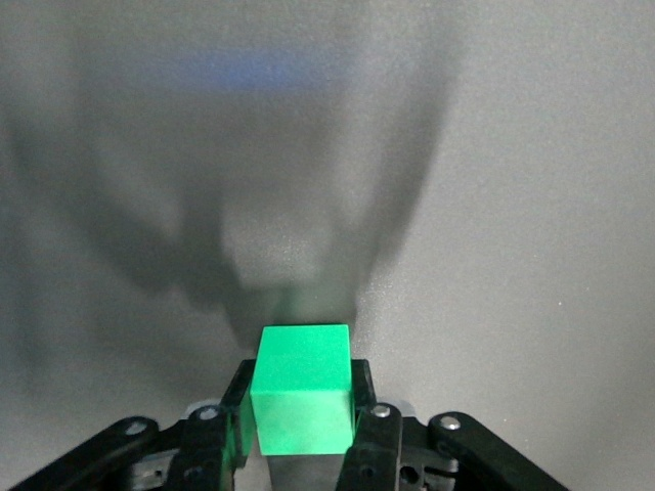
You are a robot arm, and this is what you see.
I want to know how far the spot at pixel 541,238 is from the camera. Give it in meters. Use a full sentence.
The range from the camera to the spot at pixel 541,238 is 0.160 meters.

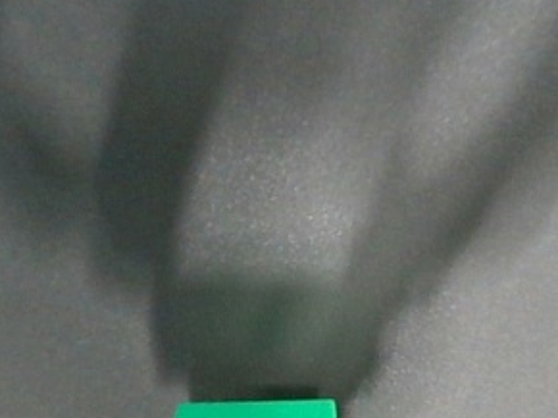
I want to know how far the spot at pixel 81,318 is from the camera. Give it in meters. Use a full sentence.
The range from the camera to the spot at pixel 81,318 is 0.168 meters.

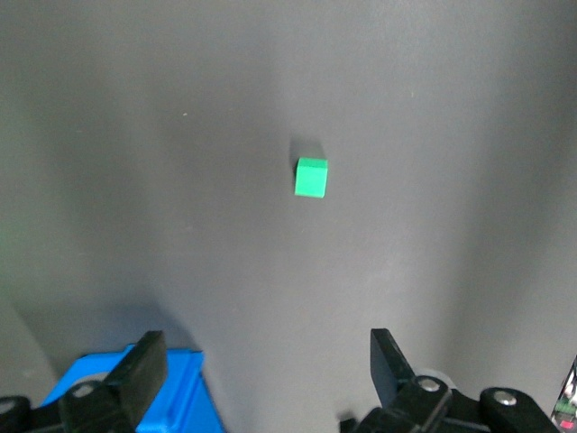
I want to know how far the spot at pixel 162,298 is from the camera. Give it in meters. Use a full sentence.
The range from the camera to the spot at pixel 162,298 is 0.560 meters.

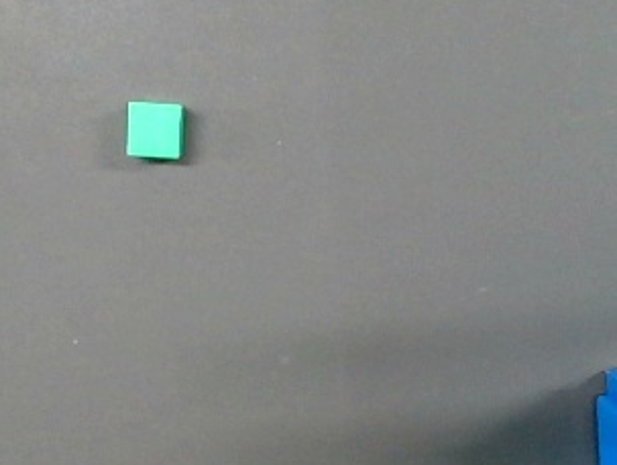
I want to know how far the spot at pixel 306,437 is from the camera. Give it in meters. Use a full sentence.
The range from the camera to the spot at pixel 306,437 is 0.604 meters.

